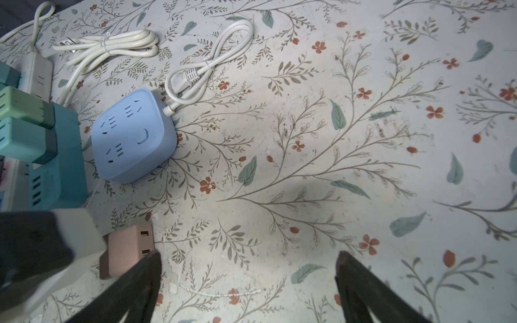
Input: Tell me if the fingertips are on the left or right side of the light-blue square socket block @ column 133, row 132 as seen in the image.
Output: right
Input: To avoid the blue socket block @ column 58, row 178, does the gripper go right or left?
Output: right
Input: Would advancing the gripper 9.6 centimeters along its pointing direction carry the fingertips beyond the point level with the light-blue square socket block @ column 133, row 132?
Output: No.
